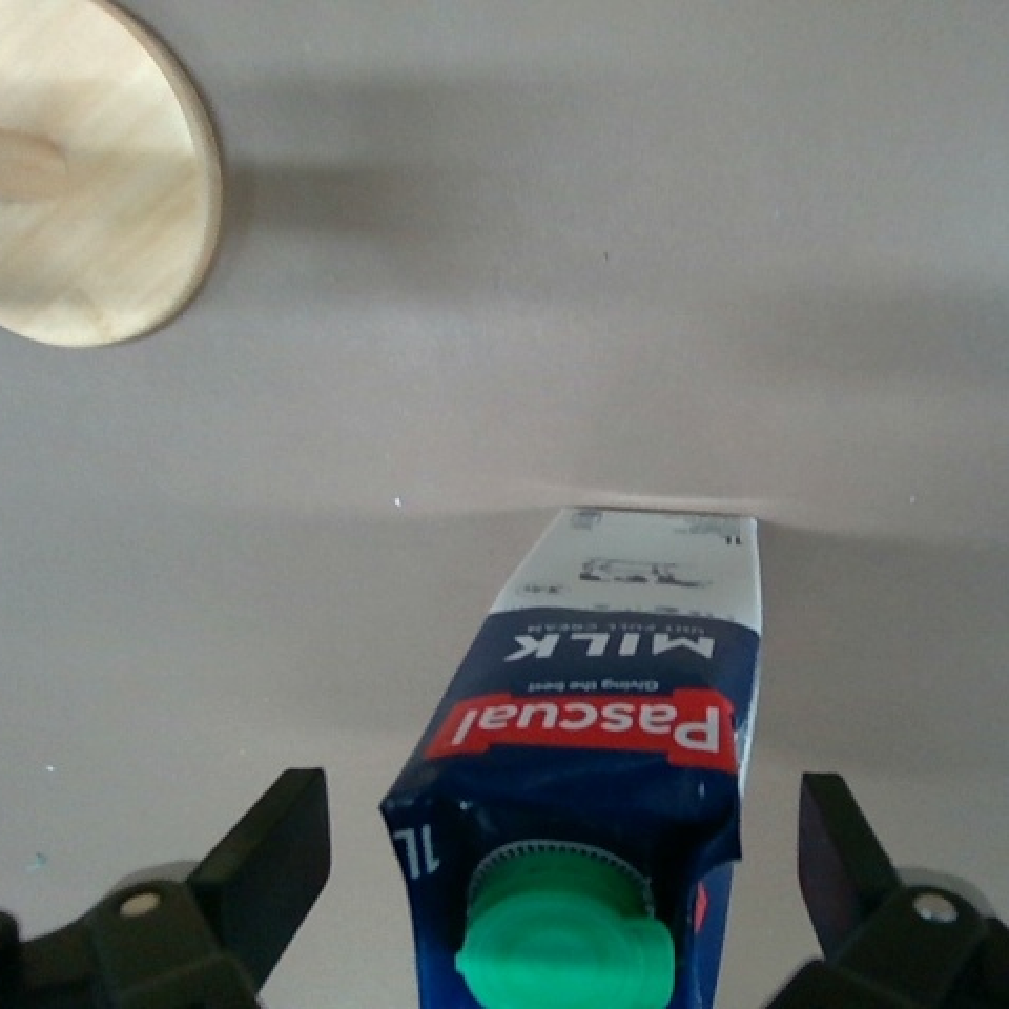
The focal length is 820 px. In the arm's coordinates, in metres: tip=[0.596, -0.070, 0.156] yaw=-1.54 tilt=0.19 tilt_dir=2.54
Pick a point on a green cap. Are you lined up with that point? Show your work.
Green cap: at (562, 934)
Going straight down, the gripper lands at: (562, 821)
Gap right in the image ~ 0.006 m
Gap up in the image ~ 0.006 m (measured in the arm's xy plane; from this camera angle, the point appears below the landing spot)
Image right, in the arm's axes = (cos(yaw), sin(yaw)) = (cos(-1.54), sin(-1.54)) = (0.031, -1.000)
Image up, in the arm's axes = (-sin(yaw), cos(yaw)) = (1.000, 0.031)
Move = gap right * image right + gap up * image up = 0.006 * (0.031, -1.000) + 0.006 * (1.000, 0.031) = (0.006, -0.006) m
New position = tip + move = (0.596, -0.070) + (0.006, -0.006) = (0.602, -0.076) m
Length of the move = sqrt(0.006**2 + (-0.006)**2) = 0.008 m
Lined up (within 0.02 m)? 0.008 < 0.02, so yes
